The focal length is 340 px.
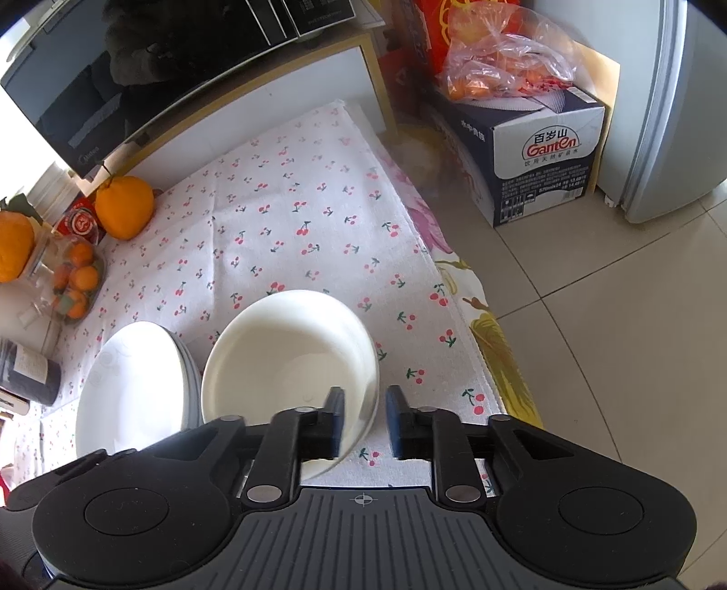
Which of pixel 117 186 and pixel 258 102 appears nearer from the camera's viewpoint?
pixel 117 186

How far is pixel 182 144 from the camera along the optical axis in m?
0.415

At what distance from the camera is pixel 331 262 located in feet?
0.927

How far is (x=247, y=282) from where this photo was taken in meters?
0.303

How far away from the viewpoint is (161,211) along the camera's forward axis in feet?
1.377

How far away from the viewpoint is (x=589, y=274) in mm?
529

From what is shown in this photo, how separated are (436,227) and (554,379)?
0.357 meters

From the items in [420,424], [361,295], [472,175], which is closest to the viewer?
[420,424]

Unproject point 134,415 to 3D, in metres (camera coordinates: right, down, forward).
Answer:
(-0.223, 0.099, 0.262)

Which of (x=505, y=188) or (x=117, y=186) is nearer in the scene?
(x=117, y=186)

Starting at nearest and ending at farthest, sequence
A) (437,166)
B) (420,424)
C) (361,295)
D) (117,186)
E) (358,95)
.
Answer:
1. (420,424)
2. (361,295)
3. (117,186)
4. (358,95)
5. (437,166)

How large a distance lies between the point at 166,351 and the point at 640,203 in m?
0.755

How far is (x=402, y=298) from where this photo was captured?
0.247 metres

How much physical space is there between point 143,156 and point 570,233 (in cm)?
77.4

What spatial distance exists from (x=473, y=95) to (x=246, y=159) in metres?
0.364

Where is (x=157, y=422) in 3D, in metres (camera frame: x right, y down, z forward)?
(-0.185, 0.097, 0.250)

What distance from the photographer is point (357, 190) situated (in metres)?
0.310

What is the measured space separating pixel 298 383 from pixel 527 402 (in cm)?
14.5

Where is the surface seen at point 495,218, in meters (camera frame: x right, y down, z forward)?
(0.249, -0.183, 0.600)

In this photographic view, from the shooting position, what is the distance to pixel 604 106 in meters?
0.395

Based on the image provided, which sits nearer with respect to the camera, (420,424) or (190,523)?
(190,523)

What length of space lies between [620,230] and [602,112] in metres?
0.252

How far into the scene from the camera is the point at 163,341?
23.9 centimetres
